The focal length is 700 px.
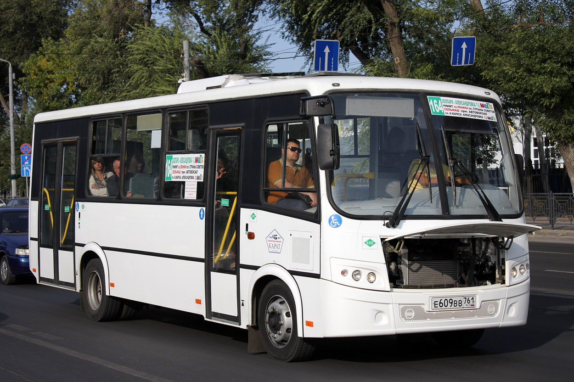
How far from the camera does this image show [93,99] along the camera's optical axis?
3691 cm

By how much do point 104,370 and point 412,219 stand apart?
338 centimetres

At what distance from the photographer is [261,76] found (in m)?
9.57

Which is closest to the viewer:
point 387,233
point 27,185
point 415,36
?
point 387,233

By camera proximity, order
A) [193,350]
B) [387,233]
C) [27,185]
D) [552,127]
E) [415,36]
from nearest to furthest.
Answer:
[387,233]
[193,350]
[552,127]
[415,36]
[27,185]

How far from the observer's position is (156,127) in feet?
30.1

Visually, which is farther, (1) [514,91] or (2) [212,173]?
(1) [514,91]

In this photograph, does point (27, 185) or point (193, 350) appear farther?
point (27, 185)

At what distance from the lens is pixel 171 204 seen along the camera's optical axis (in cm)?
869

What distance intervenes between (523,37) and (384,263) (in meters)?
18.6

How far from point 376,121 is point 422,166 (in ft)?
2.04

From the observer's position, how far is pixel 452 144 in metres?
7.00

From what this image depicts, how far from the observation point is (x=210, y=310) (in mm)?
8023

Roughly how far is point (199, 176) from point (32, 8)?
5232 centimetres

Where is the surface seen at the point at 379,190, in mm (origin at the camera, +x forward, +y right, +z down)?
(6598, 869, -2)

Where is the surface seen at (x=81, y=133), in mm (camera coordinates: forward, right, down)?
(10719, -3129, -872)

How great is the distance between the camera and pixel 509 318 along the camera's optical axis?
22.5ft

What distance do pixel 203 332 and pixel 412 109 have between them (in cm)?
415

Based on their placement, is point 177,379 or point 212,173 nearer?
point 177,379

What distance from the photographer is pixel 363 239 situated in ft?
20.9

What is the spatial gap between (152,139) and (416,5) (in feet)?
63.4

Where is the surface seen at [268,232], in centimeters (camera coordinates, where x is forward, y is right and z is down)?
(720, -19, 42)

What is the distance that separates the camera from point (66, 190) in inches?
429
